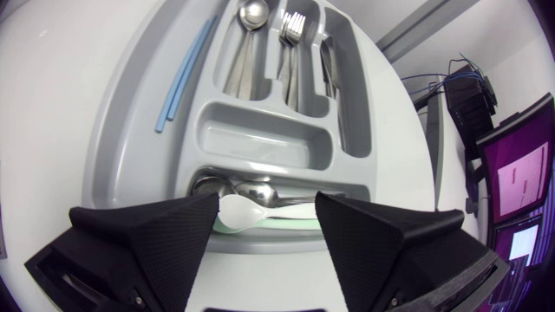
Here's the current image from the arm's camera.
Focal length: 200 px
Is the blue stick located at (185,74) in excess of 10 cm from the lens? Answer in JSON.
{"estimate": true}
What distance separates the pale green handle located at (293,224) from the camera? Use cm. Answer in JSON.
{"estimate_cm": 18.1}
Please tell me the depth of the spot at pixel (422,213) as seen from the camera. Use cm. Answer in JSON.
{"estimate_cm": 5.5}
